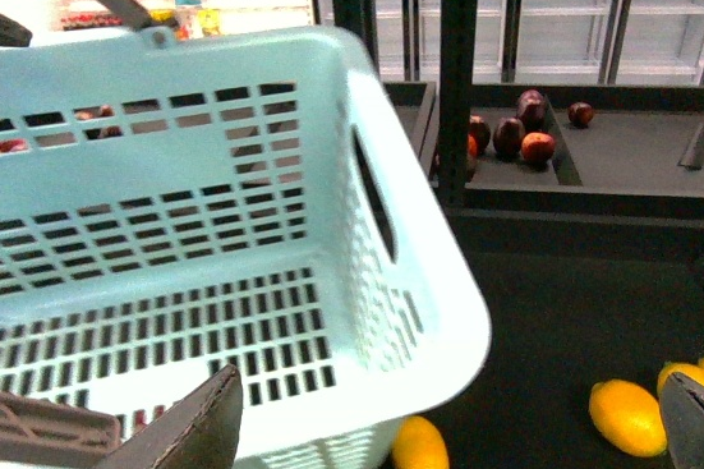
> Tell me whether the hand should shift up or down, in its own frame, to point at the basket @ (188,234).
down
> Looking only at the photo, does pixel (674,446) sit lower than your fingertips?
yes
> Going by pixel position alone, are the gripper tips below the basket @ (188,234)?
yes
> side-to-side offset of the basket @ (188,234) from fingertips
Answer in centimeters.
left 18.7
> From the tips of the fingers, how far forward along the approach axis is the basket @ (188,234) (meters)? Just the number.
0.294
